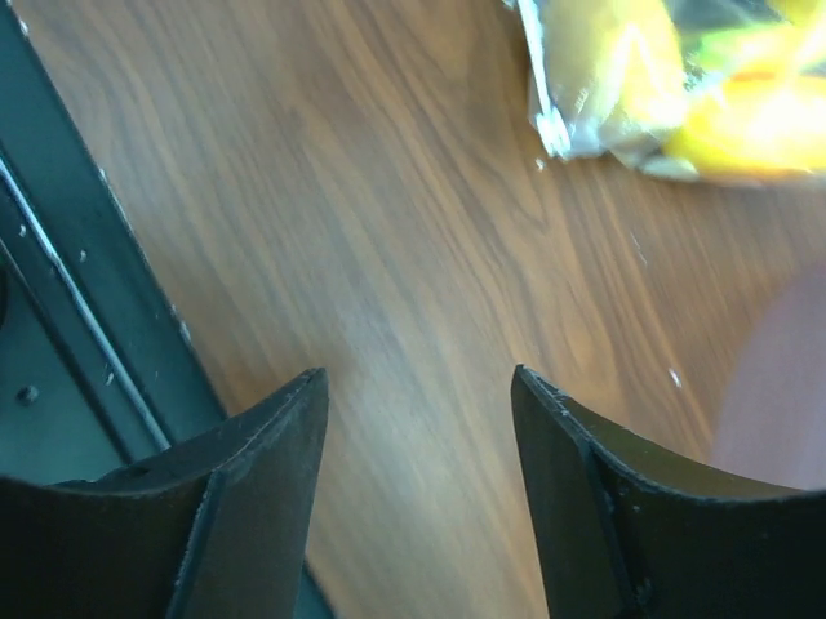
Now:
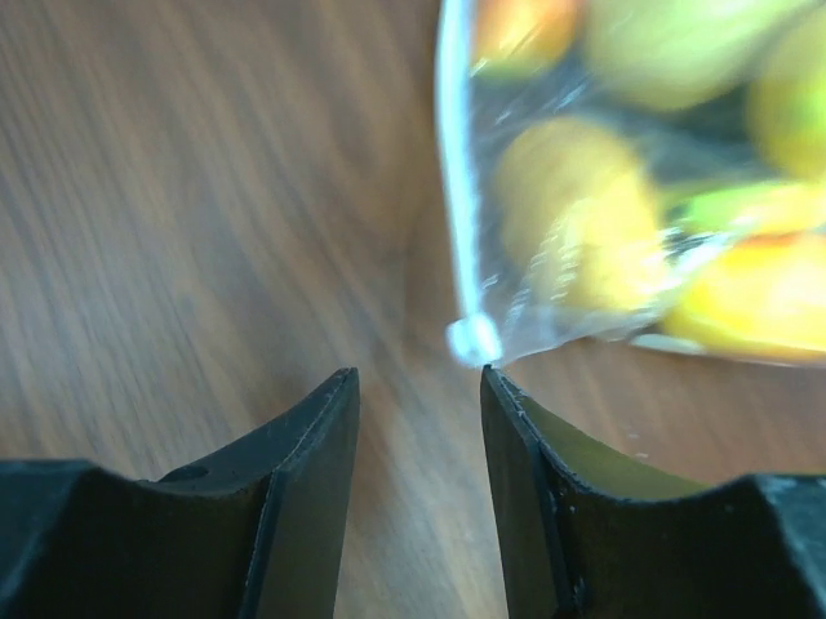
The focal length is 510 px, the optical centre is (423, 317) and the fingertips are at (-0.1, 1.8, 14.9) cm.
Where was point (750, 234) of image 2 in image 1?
[746, 69]
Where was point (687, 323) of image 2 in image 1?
[690, 142]
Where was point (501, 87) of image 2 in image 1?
out of view
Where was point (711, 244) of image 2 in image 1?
[716, 75]
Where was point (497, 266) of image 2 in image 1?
[560, 81]
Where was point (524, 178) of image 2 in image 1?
[575, 16]
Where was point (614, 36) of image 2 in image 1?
out of view
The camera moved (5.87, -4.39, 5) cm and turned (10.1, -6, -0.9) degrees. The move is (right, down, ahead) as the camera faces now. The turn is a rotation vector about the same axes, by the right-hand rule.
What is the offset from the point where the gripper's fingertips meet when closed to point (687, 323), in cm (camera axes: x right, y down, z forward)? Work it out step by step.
Same point in image 1: (690, 142)
Lens distortion: small
Without the rotation = (690, 142) rotated by (-10.1, 6, 0.9) degrees = (751, 235)
Disparity in y = 235 - 323 = -88 px
Pixels from centre = 235 - 317 = -82 px
Depth = (focal length * move down - pixels from centre * move ahead) / disparity = (510 * (-4.39) - (-82) * 5) / (-88) = (-2238.9 - (-410)) / (-88) = -1828.9 / (-88) = 20.8 cm
Right of the camera = (x - centre x) * depth / focal length = (687 - 423) * 20.8 / 510 = 10.8 cm
Down from the camera = (y - centre y) * depth / focal length = (323 - 317) * 20.8 / 510 = 0.2 cm
From the fingertips = (right, down, depth) - fingertips = (10.8, 0.2, 20.8) - (-0.1, 1.8, 14.9) = (10.9, -1.6, 5.9) cm
Would the fingertips close on that exact spot? no
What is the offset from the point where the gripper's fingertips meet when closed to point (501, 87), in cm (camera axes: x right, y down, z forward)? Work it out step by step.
Same point in image 1: out of view, so can't triangulate
Depth by eye ≈ 21.8 cm
Right of the camera ≈ 3.4 cm
Down from the camera ≈ -10.0 cm
From the fingertips = (right, down, depth) - fingertips = (3.4, -10.0, 21.8) - (-0.1, 1.8, 14.9) = (3.5, -11.8, 6.9) cm
Would the fingertips close on that exact spot? no
